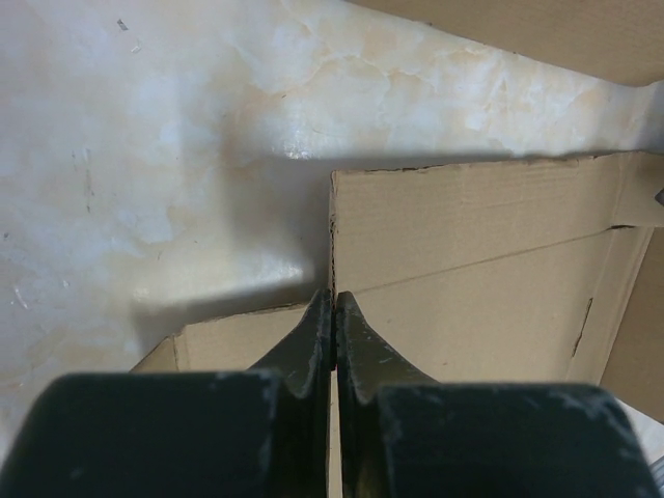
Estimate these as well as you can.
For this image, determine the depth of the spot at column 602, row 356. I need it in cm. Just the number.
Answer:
37.4
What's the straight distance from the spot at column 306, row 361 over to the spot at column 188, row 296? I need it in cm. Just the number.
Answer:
10.0
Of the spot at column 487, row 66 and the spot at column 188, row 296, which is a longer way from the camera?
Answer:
spot at column 487, row 66
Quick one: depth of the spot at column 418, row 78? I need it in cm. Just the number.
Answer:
18.5
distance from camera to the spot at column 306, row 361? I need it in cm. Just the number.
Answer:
8.5
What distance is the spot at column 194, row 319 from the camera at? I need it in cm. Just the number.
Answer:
17.3
